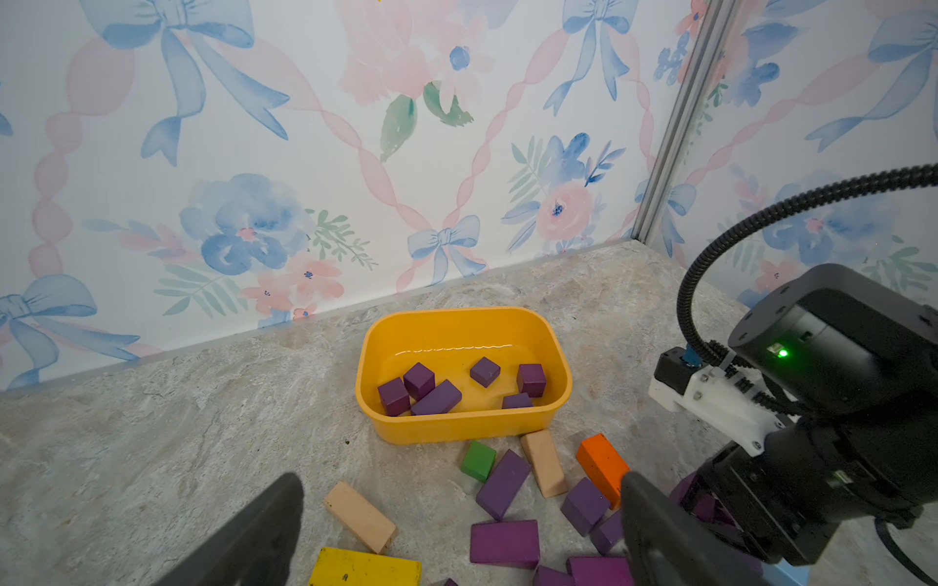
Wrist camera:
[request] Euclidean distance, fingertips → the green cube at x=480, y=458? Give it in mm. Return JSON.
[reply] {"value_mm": 280}
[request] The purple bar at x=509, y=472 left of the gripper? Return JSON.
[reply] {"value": false}
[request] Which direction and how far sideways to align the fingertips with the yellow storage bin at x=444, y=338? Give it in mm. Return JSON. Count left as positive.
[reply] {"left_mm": 26}
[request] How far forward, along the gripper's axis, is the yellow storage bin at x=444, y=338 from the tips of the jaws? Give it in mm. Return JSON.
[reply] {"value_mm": 336}
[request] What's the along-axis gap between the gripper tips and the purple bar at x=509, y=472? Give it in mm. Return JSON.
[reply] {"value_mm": 165}
